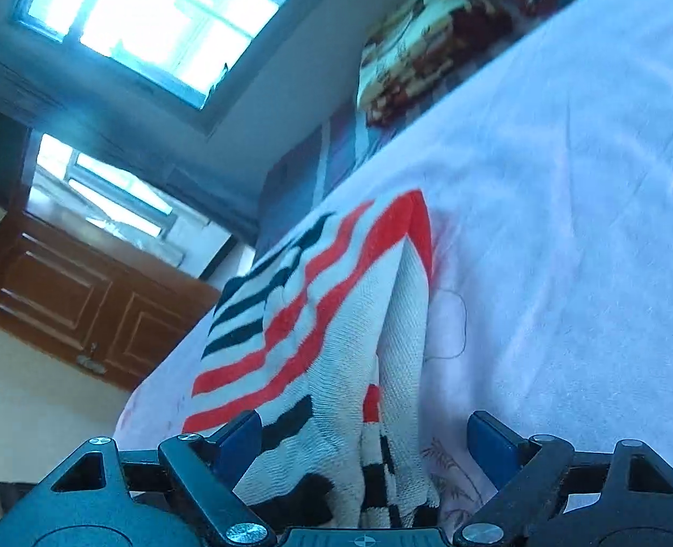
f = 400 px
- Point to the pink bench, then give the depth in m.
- I'd need a view that shows the pink bench, and this one doesn't.
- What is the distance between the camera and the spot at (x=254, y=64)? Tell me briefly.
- Estimated at 1.6 m.
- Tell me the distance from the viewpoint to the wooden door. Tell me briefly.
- Somewhere near 2.0 m.
